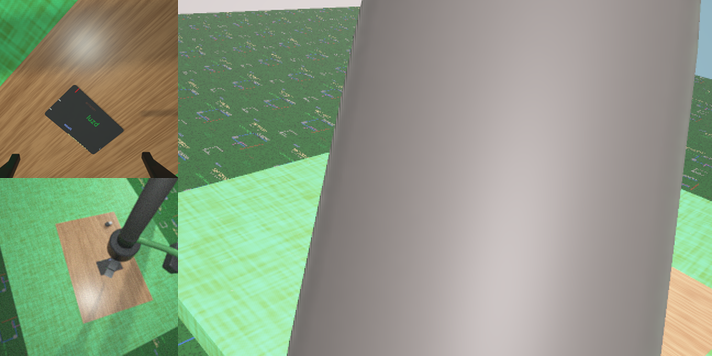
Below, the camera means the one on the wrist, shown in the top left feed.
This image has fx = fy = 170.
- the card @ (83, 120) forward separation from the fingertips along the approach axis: 6 cm
